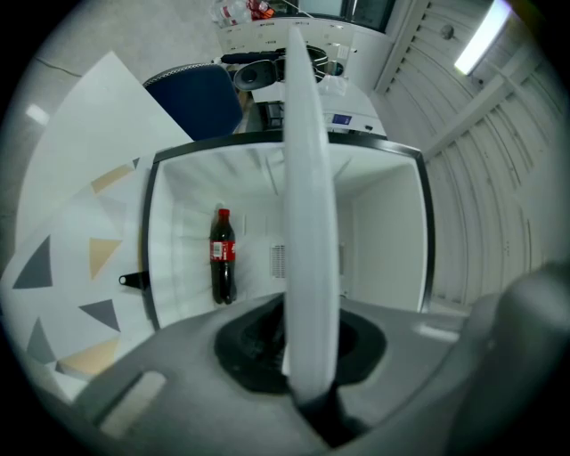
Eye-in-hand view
The depth of the point at (210, 284) is 31.5 cm.
Relative to the camera, the point at (260, 117) sits at a depth of 267.4 cm.
The range from the camera to the point at (226, 224) is 34.1 cm.
Along the depth axis, the point at (247, 106) lies beyond the point at (239, 237) by 158.9 cm.
